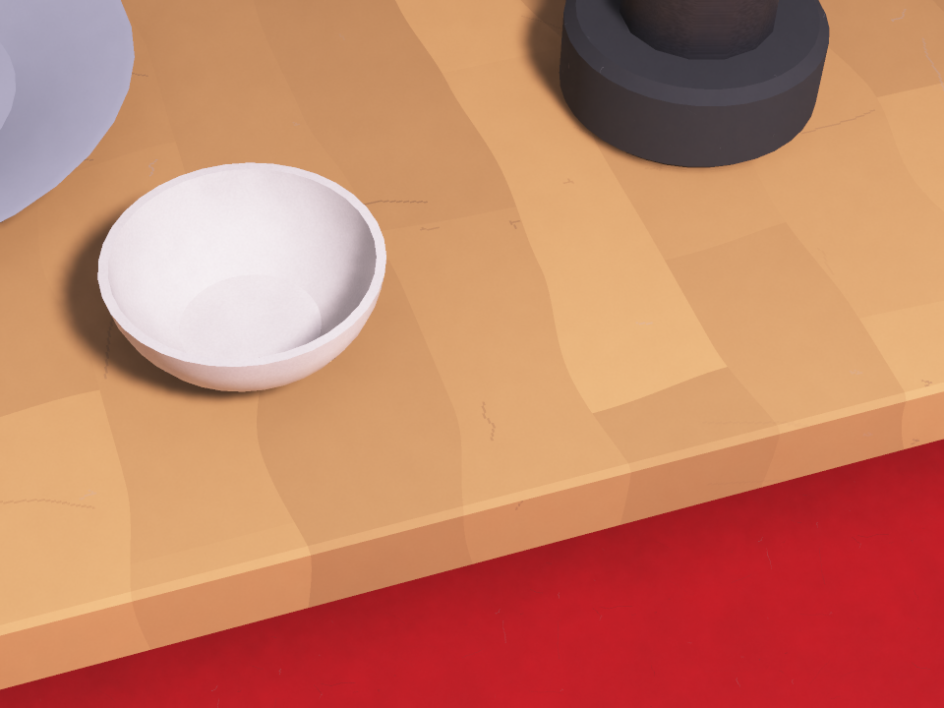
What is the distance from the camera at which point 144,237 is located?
1.753 feet

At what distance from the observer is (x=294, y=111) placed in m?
0.613

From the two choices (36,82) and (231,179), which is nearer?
(231,179)

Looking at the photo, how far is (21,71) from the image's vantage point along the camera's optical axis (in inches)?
24.29

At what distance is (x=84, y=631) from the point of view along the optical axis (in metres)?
0.479

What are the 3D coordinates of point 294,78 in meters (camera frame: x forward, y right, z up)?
(0.625, -0.065, 0.101)

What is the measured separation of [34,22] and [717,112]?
0.829ft

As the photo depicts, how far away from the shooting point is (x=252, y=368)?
0.489m

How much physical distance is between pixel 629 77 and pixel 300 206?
4.76 inches

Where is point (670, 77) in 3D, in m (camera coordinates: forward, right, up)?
(0.575, 0.067, 0.093)

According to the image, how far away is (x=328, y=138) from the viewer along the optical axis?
60.3cm

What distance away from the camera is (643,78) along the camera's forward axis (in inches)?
22.61

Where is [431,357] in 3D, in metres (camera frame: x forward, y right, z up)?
(0.536, -0.013, -0.001)

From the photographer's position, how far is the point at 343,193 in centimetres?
53.6

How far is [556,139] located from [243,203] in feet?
0.396

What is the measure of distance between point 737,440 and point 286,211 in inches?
6.31

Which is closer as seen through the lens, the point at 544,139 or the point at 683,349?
the point at 683,349

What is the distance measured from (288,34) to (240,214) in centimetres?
11.8

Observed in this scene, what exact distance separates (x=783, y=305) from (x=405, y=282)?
12.3 centimetres

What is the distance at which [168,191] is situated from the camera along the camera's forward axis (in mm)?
536
